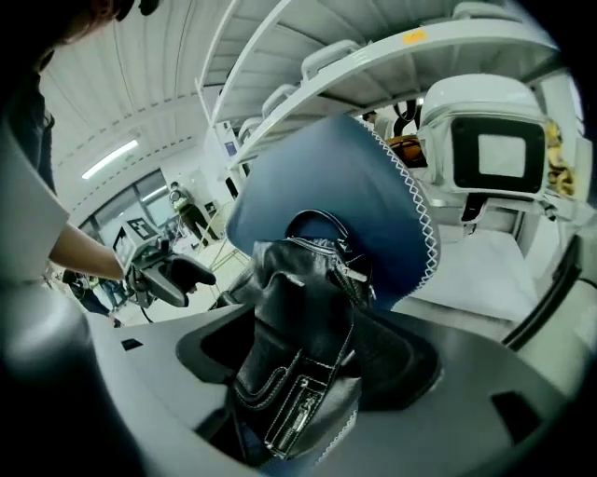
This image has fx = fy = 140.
Where along the depth axis is point column 203, row 147, counting from the camera, in centimeters? Roughly is fine. Answer in a sentence.
=> Point column 203, row 147 lies at roughly 347 centimetres from the camera.
Tell me which of point column 377, row 234 and point column 266, row 143 sits nearer to the lens. Answer in a sentence.
=> Looking at point column 377, row 234 and point column 266, row 143, the camera sits closer to point column 377, row 234.
Could you estimate how far point column 244, row 207 is from the camera, in centimeters? Roughly is fine. Answer in a sentence.
=> The z-distance from the camera to point column 244, row 207 is 36 centimetres.
What is the direct line distance between point column 377, row 234 and point column 203, row 147, in centimeters? Roughly is fine. Reply in plain English.
=> Straight-line distance, point column 377, row 234 to point column 203, row 147: 535 centimetres.
